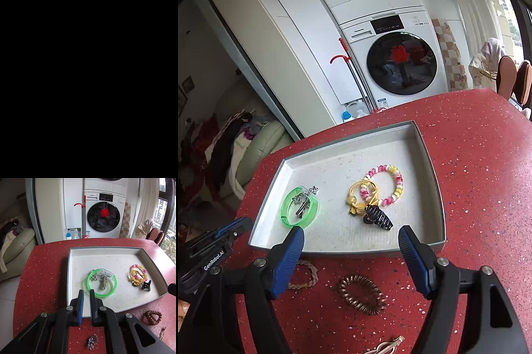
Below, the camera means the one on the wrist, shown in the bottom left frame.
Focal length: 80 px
- What's the camera's distance to the washing machine located at (103, 217)? Answer in a sentence.
- Its depth is about 1046 millimeters.
- What's the camera's distance to point (91, 286)? Answer in a sentence.
- Its depth is about 208 millimeters.
- What's the camera's distance to point (75, 222)? Answer in a sentence.
- Its depth is about 1103 millimeters.
- What's the camera's distance to point (44, 294)? Answer in a sentence.
- Its depth is about 189 millimeters.
- What's the camera's distance to the silver pendant located at (92, 341)? Answer in a sentence.
- Its depth is about 114 millimeters.
- What's the camera's distance to point (42, 285)? Answer in a sentence.
- Its depth is about 209 millimeters.
